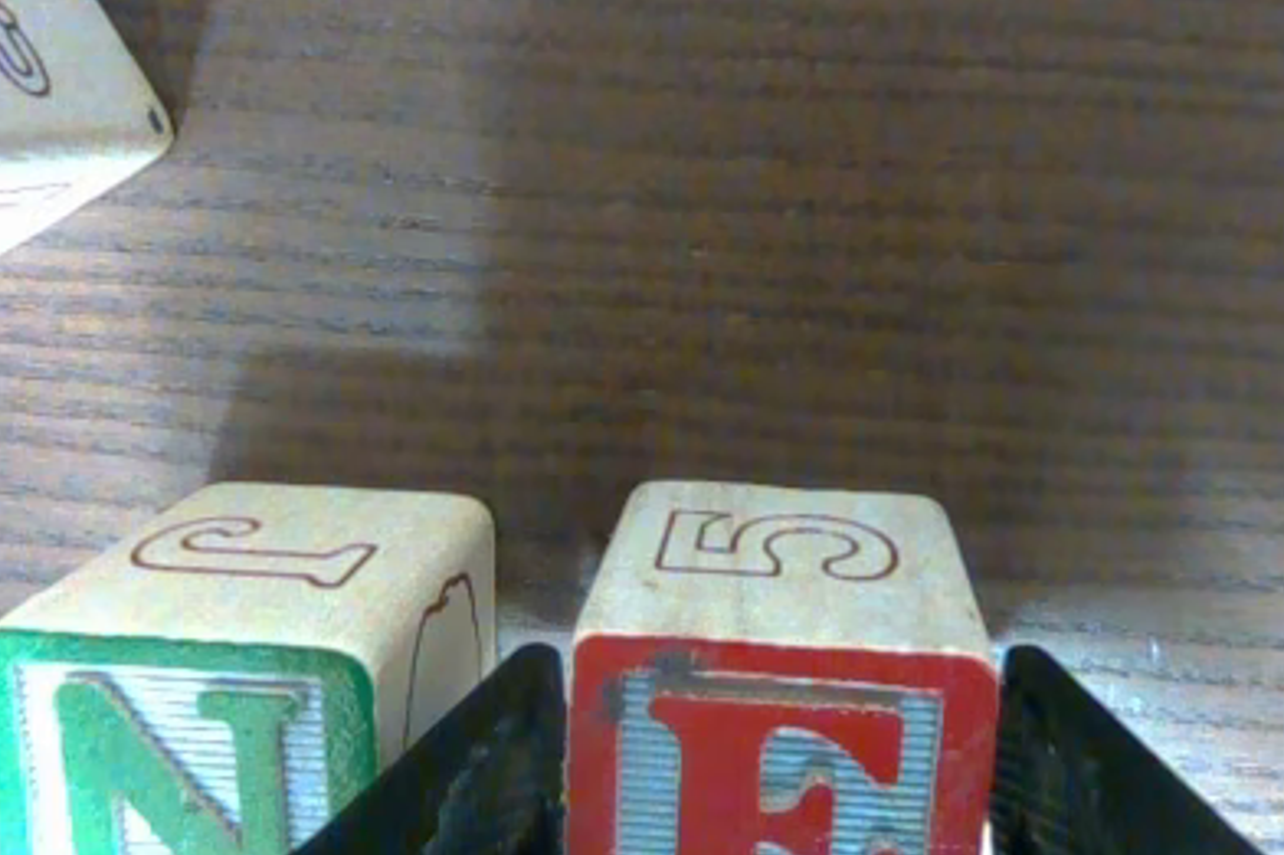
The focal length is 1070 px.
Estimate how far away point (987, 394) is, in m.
0.099
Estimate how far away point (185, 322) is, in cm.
10.0
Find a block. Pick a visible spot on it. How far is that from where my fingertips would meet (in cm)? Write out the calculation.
Where the fingertips would meet: at (758, 708), depth ≈ 9.5 cm
Block: at (784, 686), depth ≈ 7.3 cm
Forward = object depth - fingertip depth = 7.3 - 9.5 = -2.2 cm
Right of the fingertips ≈ 0.2 cm
Down from the fingertips ≈ -0.9 cm
Distance = sqrt(forward^2 + right^2 + down^2) = sqrt((-2.2)^2 + 0.2^2 + (-0.9)^2) = 2.4 cm
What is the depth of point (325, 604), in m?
0.078
